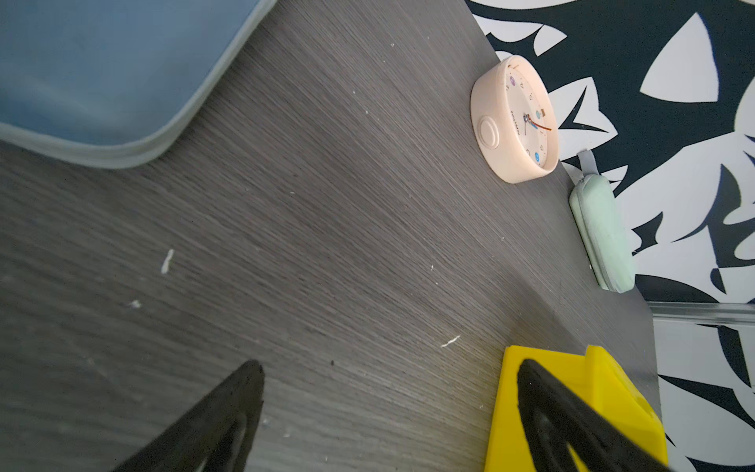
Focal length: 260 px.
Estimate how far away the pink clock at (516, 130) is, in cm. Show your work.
True size ≈ 11.6 cm
Opposite edges: (493, 67), (534, 178)
Apparent size = √((534 - 493)² + (178 - 67)²) = 118 px
Distance = focal length × true size / apparent size = 260 × 11.6 / 118 = 25.6 cm
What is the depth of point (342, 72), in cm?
18.2
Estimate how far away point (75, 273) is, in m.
0.094
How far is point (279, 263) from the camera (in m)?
0.137
